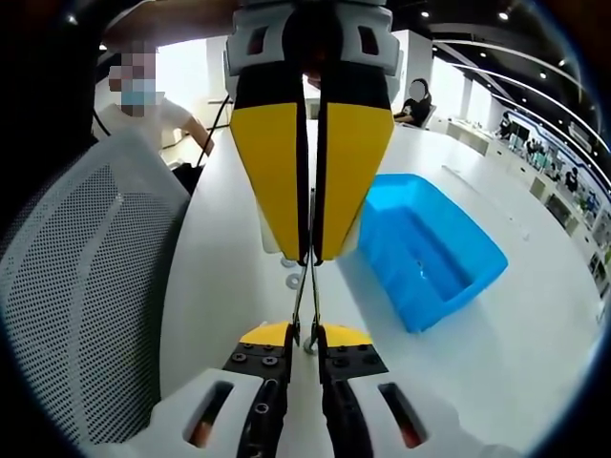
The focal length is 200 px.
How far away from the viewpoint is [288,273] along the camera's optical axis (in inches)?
7.10

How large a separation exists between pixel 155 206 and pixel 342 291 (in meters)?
0.254

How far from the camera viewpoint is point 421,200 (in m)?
0.234

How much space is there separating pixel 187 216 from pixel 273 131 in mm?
236

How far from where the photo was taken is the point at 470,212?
27.1 cm

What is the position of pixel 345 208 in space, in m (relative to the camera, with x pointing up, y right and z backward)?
(0.009, 0.013, -0.070)

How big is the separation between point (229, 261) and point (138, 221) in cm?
13.4

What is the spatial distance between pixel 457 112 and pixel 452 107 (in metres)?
0.268

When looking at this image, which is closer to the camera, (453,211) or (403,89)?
(453,211)

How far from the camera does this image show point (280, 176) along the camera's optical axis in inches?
2.69

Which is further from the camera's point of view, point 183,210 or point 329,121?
point 183,210

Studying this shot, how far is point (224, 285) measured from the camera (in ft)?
0.547

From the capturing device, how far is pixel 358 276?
0.588ft

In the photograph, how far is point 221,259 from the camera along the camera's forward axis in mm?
189

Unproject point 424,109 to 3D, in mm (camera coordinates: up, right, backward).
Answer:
(1396, 1306, -1672)

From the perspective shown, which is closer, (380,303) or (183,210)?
(380,303)

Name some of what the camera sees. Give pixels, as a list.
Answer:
- mesh chair [87, 287]
- tweezers [316, 298]

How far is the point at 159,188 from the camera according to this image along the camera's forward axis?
228mm
